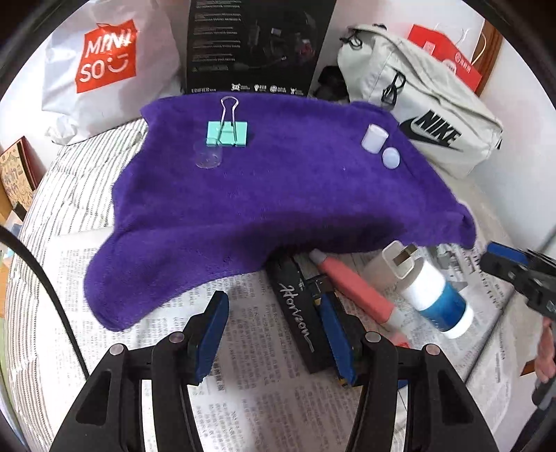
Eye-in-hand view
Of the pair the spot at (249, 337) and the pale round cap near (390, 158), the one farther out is the pale round cap near (390, 158).
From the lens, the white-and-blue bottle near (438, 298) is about 4.7 inches away.
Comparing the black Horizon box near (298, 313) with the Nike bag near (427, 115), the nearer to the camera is the black Horizon box.
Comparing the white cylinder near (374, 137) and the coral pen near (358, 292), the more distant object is the white cylinder.
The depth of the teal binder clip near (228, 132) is 7.7 inches.
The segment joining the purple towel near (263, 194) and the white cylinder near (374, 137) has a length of 7.1 inches.
